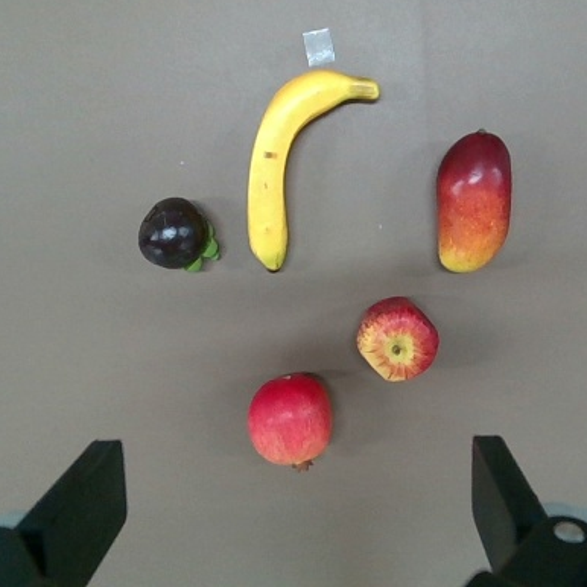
(1) Reading the photo as a north-up map, which of the banana or the apple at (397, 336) would you reach first when walking in from its northern edge?
Solution: the banana
(2) If this image were displayed mirrored, would the apple show up on the left or right half?
Solution: left
(3) Sideways bump of the apple with the gripper: leading edge is right or left, camera view?
Solution: right
(4) If you crop this photo from the top edge downward, is the banana the last of the two to be cut away, compared with the apple?
Solution: no
